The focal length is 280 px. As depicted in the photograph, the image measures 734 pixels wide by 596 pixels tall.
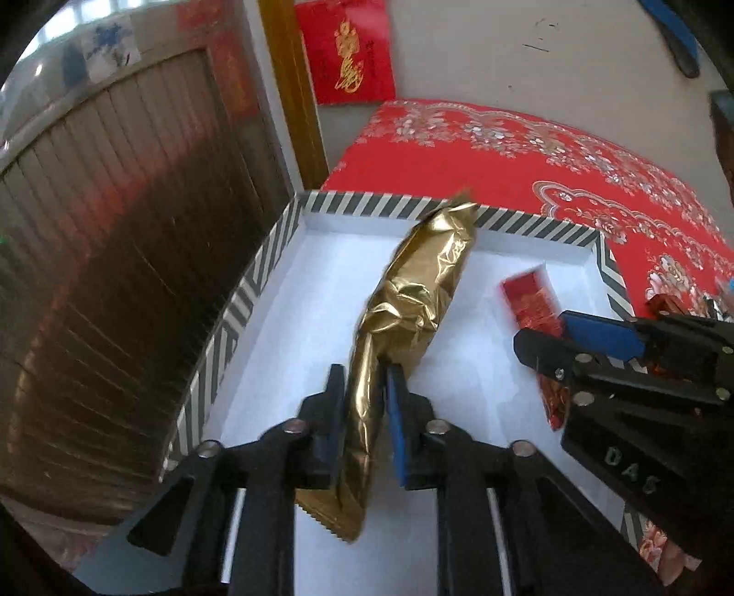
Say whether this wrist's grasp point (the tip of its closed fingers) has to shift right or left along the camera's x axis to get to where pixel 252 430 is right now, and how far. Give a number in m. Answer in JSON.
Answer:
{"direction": "left", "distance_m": 0.058}

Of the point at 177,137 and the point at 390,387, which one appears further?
the point at 177,137

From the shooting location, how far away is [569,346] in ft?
0.310

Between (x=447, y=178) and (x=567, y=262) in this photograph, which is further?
(x=447, y=178)

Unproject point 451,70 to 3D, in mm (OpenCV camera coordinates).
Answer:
(166, -440, 380)

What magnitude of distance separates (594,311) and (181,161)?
0.468 meters

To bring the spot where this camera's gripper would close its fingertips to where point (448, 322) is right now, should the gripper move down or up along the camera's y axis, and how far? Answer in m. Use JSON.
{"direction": "up", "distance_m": 0.024}

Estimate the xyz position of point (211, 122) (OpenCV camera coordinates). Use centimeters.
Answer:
(-22.7, -26.8, 31.2)

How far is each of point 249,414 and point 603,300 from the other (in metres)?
0.228

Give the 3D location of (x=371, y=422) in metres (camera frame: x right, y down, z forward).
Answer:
(0.003, 0.046, 0.102)

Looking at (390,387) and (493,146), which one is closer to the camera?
(390,387)

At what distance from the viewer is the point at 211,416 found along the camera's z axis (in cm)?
11.8

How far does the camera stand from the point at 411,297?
0.441 feet

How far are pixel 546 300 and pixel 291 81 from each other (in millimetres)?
557

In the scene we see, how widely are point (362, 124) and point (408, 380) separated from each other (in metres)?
0.570

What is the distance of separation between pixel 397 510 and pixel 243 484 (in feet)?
0.246

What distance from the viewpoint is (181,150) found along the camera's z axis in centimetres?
28.0

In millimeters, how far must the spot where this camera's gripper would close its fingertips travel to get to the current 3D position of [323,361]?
29

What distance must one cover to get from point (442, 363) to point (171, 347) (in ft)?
1.183

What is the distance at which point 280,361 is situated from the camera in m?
0.151

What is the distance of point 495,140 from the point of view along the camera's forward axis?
0.308m

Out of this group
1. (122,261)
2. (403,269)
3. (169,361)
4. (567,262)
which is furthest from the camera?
(169,361)

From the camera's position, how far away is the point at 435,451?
0.234 ft

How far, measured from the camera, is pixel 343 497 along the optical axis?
0.087m

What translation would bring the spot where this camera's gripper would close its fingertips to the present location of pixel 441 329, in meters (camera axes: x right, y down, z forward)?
(0.043, -0.020, 0.022)

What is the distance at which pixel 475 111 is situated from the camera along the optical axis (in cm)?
38.8

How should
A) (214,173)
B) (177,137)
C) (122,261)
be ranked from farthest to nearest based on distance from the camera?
(214,173) → (177,137) → (122,261)
